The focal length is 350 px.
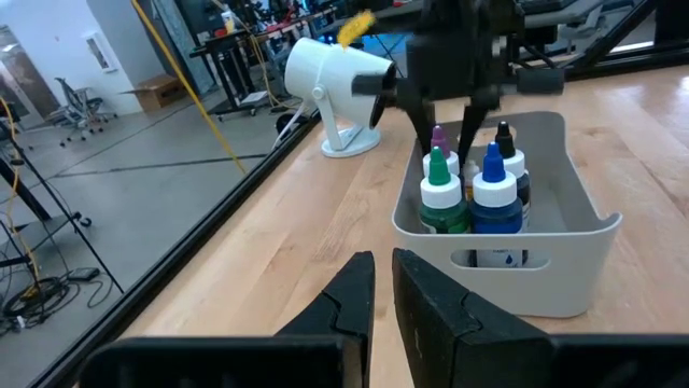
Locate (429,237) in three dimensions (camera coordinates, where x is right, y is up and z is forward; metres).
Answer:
(0.054, -0.027, 0.231)

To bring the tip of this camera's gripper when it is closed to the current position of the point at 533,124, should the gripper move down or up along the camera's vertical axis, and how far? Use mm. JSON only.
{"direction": "up", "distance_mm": 94}

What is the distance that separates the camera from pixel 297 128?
2.305ft

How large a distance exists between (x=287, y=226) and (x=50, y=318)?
6.687ft

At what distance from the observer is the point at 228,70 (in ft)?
12.46

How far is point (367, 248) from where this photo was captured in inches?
14.40

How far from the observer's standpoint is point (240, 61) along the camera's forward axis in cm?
376.6

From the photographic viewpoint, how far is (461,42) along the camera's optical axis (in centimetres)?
25.9

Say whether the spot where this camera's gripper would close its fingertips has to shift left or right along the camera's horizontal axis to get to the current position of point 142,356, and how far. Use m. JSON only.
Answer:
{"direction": "left", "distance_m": 0.031}

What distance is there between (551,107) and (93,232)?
9.514 ft

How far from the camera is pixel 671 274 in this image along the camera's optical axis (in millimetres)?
257

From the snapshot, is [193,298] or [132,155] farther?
[132,155]

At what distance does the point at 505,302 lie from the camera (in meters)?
0.25

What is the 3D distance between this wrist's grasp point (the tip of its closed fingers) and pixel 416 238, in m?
0.13

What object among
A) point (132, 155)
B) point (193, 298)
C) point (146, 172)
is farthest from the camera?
point (132, 155)

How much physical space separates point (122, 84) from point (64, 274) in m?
3.81

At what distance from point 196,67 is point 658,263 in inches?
197.91

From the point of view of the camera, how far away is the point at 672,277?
0.837 feet

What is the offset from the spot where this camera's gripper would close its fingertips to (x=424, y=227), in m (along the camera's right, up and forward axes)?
(0.047, -0.004, 0.149)

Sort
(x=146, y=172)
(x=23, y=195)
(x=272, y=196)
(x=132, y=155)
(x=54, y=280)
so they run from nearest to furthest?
(x=272, y=196), (x=54, y=280), (x=23, y=195), (x=146, y=172), (x=132, y=155)

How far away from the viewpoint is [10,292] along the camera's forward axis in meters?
2.08

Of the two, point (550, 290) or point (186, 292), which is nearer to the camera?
point (550, 290)

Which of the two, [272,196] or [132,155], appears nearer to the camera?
[272,196]

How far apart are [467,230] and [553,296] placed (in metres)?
0.07

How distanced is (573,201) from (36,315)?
8.043 feet

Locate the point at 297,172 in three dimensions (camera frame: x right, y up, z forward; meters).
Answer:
(-0.081, 0.040, 0.567)

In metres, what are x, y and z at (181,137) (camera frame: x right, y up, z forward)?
(-1.947, 0.702, 4.070)
